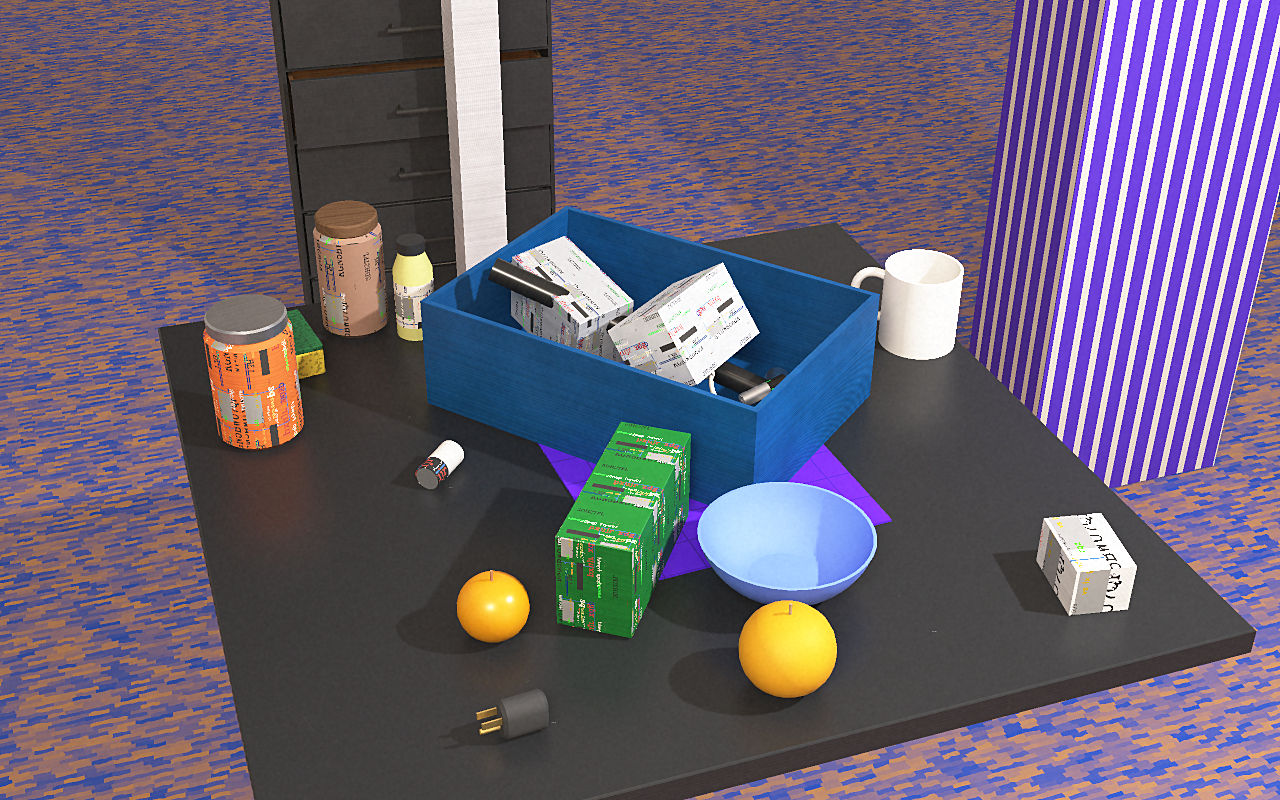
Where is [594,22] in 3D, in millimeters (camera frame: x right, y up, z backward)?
(-140, 1162, -4985)

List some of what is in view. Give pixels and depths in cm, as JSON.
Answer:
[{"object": "jar", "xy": [253, 372], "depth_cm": 154.8}, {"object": "battery", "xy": [760, 391], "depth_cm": 158.7}]

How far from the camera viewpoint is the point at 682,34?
4.900 metres

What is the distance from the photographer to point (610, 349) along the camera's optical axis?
5.410 feet

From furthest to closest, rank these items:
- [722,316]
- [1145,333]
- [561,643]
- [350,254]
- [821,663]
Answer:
[1145,333], [350,254], [722,316], [561,643], [821,663]

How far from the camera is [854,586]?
142.9 centimetres

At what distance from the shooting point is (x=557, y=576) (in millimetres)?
1352

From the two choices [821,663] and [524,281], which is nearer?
[821,663]

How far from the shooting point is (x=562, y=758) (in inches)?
49.15

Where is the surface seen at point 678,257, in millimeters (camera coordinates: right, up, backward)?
(41, 153, -1738)

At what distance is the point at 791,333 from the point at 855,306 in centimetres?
8.7

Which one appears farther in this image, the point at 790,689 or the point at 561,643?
the point at 561,643

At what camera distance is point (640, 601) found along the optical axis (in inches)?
54.06

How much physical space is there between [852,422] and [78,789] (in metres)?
1.292

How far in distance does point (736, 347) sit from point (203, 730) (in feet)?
3.998

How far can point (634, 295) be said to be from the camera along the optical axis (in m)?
1.796

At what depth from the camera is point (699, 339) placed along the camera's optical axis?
59.99 inches

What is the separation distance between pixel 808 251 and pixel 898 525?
0.558m
